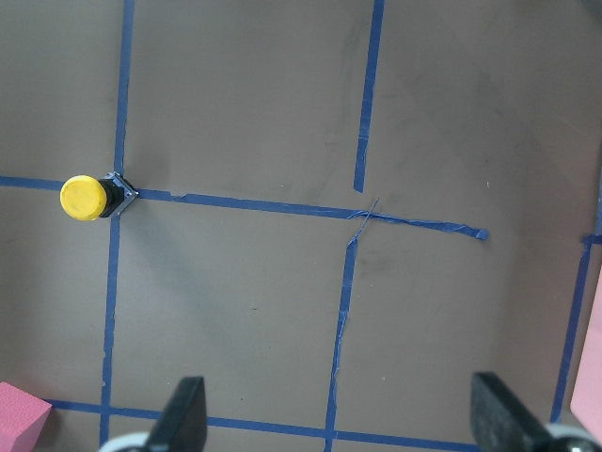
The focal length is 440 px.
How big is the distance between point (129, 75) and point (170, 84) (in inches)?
1.64

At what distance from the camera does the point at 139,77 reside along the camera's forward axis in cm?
42.9

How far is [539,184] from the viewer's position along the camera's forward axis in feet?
1.418

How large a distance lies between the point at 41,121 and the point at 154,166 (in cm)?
12.1

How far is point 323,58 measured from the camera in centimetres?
42.2

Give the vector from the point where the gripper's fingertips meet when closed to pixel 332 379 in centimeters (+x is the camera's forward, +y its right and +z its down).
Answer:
(30.1, 2.0, 10.2)

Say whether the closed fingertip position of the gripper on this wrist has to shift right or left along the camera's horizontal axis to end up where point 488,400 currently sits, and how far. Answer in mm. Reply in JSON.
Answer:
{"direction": "right", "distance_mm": 44}

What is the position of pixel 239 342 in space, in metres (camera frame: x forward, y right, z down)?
(0.458, -0.066, 0.120)

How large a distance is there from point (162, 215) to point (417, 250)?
261 millimetres

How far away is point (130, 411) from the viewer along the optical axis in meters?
0.470

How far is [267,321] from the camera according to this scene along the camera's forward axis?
0.455 m

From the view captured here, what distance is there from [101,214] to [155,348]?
16.0cm

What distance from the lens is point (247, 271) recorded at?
17.69 inches

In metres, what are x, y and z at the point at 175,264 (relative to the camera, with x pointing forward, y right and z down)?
(0.450, -0.131, 0.038)

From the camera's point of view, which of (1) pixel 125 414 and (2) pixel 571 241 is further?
(1) pixel 125 414

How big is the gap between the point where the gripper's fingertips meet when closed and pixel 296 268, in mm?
288

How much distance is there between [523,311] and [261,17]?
0.393 metres

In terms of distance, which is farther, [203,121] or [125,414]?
[125,414]

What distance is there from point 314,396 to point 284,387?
0.034 m

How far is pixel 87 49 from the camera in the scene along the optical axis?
1.400ft

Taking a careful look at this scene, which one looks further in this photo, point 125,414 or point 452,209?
point 125,414

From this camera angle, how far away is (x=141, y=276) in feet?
1.485

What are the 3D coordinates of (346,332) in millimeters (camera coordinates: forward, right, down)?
(455, 46, 110)

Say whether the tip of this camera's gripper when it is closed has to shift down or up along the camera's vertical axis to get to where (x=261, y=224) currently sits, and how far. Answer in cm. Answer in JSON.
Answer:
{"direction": "up", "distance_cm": 6.1}

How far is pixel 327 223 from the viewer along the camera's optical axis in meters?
0.441
